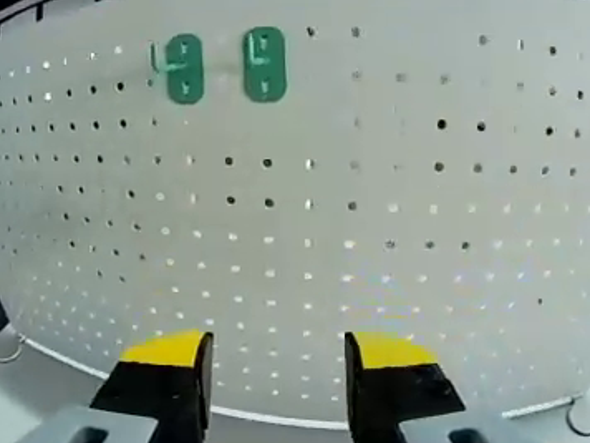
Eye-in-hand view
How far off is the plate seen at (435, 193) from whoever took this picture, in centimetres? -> The camera is 20.0 cm from the plate seen at (435, 193).
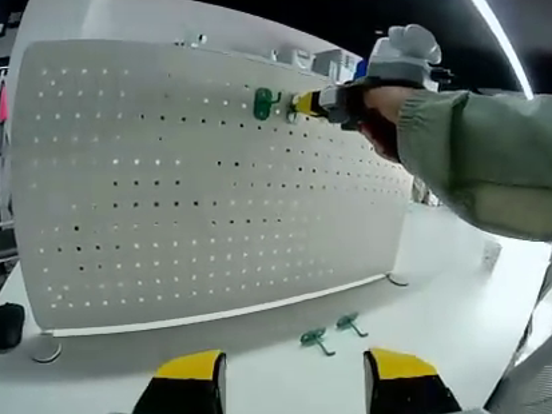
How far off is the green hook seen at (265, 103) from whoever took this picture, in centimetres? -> The camera is 35.8 cm from the green hook seen at (265, 103).
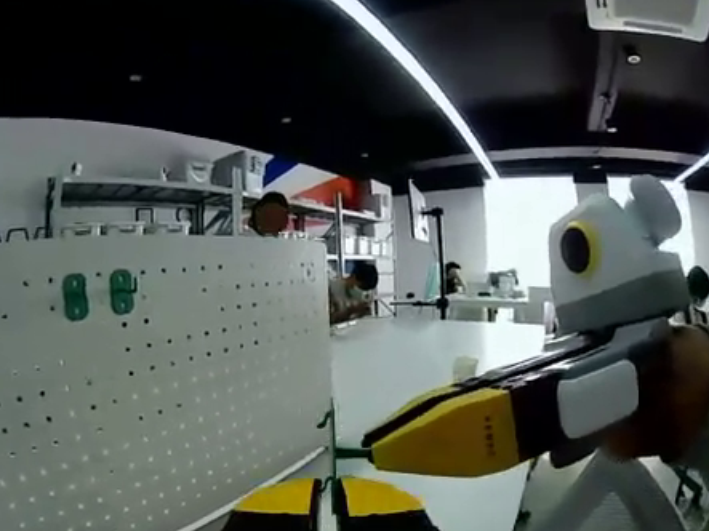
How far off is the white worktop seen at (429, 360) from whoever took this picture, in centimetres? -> The camera is 113.4 cm from the white worktop seen at (429, 360).
